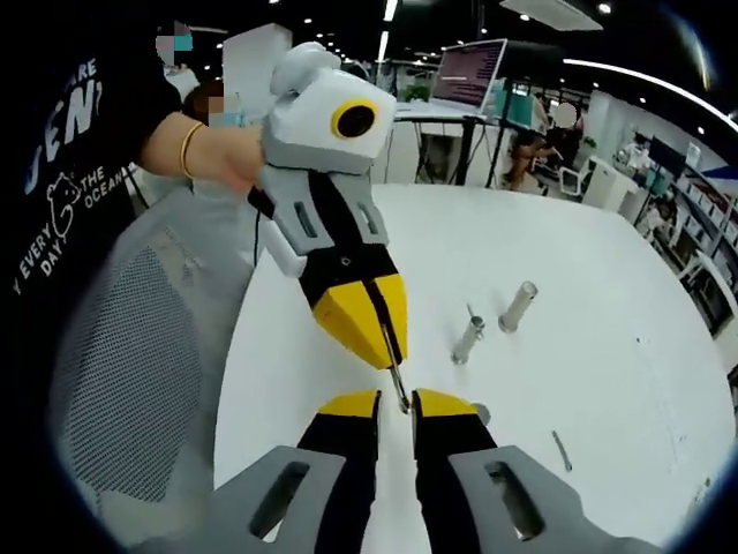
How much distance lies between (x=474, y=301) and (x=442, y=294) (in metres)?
0.04

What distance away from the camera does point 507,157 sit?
1813 millimetres

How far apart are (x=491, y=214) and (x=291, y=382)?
460 millimetres

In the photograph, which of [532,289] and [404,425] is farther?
[532,289]

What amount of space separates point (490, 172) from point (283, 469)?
2.02 metres

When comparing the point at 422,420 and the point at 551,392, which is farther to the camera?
the point at 551,392

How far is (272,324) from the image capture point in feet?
0.84

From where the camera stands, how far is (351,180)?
0.520 ft

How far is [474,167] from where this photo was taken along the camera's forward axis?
70.63 inches

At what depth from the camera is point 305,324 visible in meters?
0.26

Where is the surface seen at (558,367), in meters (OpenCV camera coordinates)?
(0.201, 0.099, 0.217)

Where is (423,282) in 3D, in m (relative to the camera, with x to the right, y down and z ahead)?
(0.050, 0.000, 0.310)

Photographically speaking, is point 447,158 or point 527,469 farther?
point 447,158

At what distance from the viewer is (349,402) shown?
0.09m

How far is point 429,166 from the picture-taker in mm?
2111

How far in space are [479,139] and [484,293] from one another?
187.9 centimetres

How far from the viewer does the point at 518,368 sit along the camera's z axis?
0.22 m
